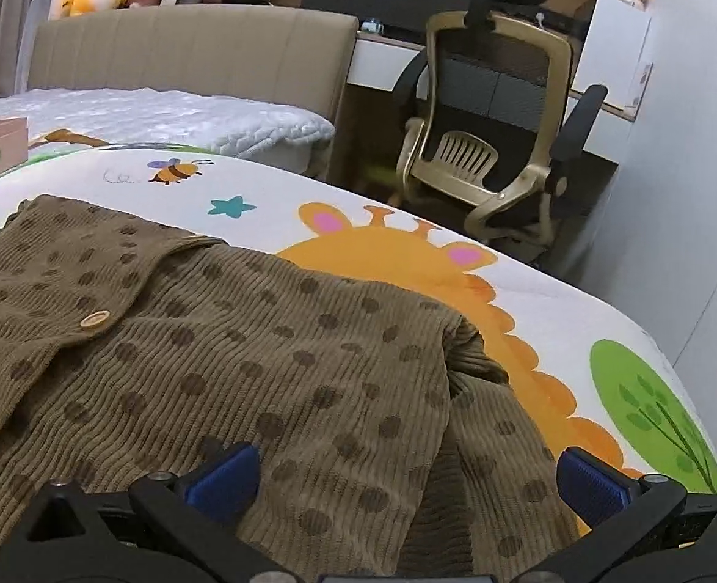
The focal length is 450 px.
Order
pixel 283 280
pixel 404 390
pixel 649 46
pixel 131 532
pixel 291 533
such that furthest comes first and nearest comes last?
pixel 649 46, pixel 283 280, pixel 404 390, pixel 291 533, pixel 131 532

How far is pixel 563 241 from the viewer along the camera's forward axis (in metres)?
1.609

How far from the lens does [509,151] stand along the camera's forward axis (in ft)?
3.672

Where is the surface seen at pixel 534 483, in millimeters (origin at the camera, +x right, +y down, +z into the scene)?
(67, 73, 154)

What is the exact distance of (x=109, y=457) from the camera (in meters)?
0.125

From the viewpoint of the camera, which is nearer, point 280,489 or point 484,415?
point 280,489

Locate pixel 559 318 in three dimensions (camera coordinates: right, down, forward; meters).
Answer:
(0.158, 0.019, 0.333)

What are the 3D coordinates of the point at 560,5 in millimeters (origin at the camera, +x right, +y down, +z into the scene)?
(798, -1250, 1513)

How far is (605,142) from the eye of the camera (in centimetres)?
127.3

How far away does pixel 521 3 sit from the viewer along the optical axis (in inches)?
36.28

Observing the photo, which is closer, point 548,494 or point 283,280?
point 548,494

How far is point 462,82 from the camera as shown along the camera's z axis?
126.7 cm

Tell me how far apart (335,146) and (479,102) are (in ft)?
1.650

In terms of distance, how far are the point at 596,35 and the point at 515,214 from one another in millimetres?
811

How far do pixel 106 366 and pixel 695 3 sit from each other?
59.15 inches

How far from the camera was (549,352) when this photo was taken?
282 mm

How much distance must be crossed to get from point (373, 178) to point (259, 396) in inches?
60.78

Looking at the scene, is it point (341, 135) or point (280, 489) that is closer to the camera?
point (280, 489)

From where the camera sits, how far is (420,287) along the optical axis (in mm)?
330

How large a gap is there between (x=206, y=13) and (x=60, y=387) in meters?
1.584

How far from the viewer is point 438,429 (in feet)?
0.523

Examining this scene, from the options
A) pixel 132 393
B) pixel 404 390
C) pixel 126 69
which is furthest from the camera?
pixel 126 69

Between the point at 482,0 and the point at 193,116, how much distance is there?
72.4 cm
